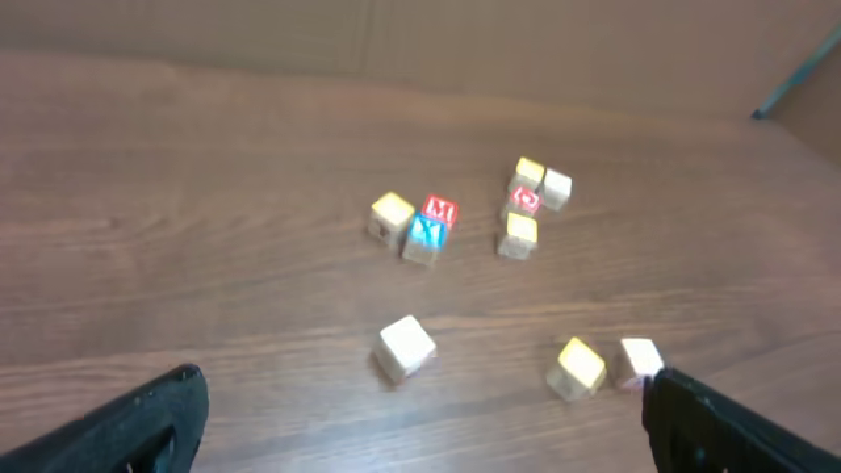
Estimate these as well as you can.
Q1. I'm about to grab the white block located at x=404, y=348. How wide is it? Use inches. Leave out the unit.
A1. 1.6

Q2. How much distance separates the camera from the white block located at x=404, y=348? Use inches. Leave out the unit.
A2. 11.7

